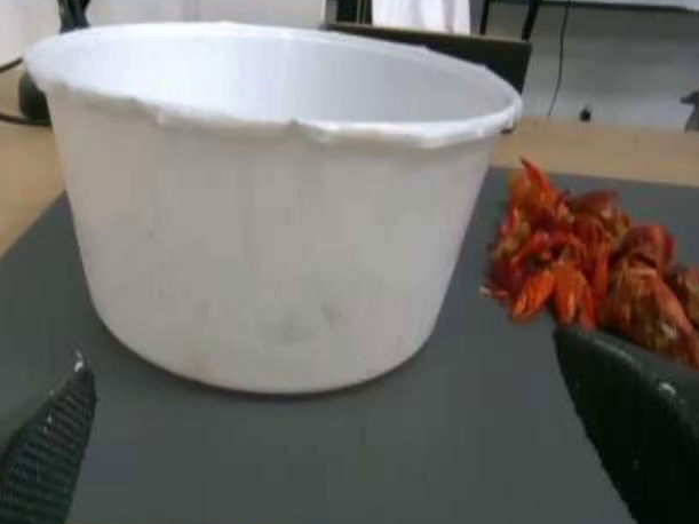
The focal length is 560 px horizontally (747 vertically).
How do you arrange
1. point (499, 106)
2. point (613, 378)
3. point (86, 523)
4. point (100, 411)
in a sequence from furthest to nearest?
point (499, 106) > point (100, 411) > point (86, 523) > point (613, 378)

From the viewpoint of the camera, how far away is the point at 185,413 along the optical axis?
211 millimetres

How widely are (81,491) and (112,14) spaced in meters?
0.633

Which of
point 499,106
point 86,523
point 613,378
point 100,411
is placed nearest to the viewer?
point 613,378

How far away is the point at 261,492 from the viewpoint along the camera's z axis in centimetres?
18.6

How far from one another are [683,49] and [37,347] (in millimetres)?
3203

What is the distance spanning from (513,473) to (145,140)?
0.525 feet

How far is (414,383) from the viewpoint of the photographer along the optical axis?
0.823 ft

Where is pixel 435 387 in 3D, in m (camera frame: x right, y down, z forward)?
(0.037, 0.042, 0.250)

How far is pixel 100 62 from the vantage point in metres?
0.295

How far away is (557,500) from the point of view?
0.674ft

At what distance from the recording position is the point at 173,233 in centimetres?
19.5

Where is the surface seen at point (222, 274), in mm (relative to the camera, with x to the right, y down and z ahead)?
(-46, 3, 199)

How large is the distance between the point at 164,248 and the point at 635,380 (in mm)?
154

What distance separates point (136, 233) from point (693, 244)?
41.3 cm

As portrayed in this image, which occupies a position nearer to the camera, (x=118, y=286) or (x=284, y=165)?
(x=284, y=165)

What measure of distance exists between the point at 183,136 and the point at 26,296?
0.144m

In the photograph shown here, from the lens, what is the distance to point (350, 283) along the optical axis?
0.690 ft

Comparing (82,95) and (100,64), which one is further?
(100,64)

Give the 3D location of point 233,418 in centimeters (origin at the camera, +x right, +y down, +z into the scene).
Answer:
(-4.6, 4.6, 21.4)

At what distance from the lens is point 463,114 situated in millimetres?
312

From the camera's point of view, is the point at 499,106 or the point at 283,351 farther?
the point at 499,106

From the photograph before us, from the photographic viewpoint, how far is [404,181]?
0.654ft
